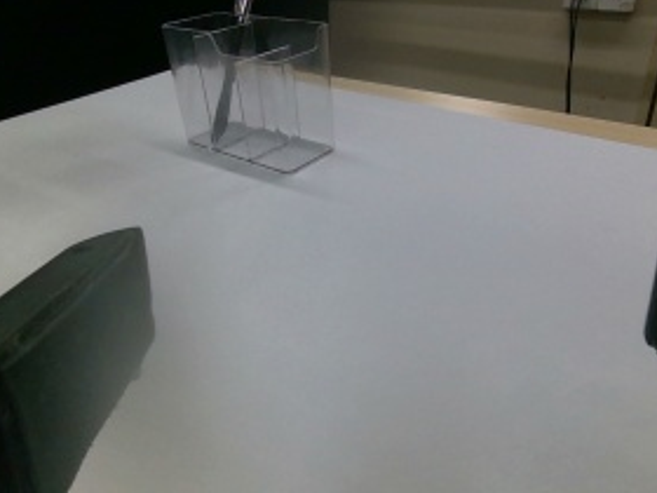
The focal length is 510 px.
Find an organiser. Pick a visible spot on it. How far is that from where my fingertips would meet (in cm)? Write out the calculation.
Where the fingertips would meet: pixel (391, 240), depth ≈ 11.2 cm
Organiser: pixel (249, 90), depth ≈ 36.5 cm
Forward = object depth - fingertip depth = 36.5 - 11.2 = 25.3 cm
Right of the fingertips ≈ -8.1 cm
Down from the fingertips ≈ -9.2 cm
Distance = √(forward² + right² + down²) = √(25.3² + (-8.1)² + (-9.2)²) = 28.1 cm
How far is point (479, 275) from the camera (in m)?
0.269
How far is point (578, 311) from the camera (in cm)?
24.1
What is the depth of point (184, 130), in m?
0.478
